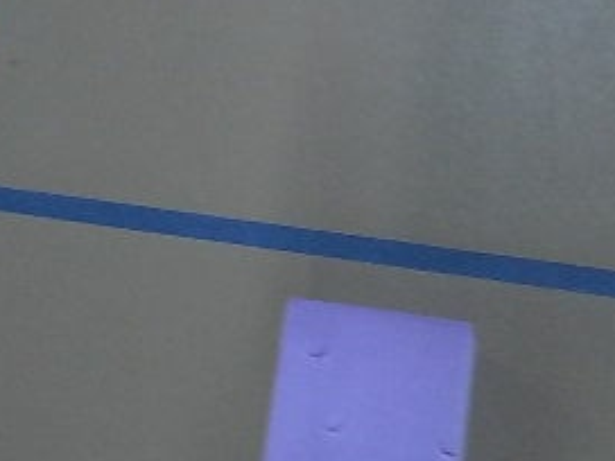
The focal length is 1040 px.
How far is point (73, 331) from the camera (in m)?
0.421
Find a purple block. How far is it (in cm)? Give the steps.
Location: (369, 392)
Opposite edges: (273, 389), (466, 417)
Size in pixels = √((466 − 273)² + (417 − 389)²) = 195 px
Physical size ≈ 6.2 cm
Depth = focal length × physical size ÷ size in pixels = 1040 × 6.2 ÷ 195 = 33.1 cm
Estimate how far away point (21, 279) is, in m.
0.427
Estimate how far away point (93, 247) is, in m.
0.423
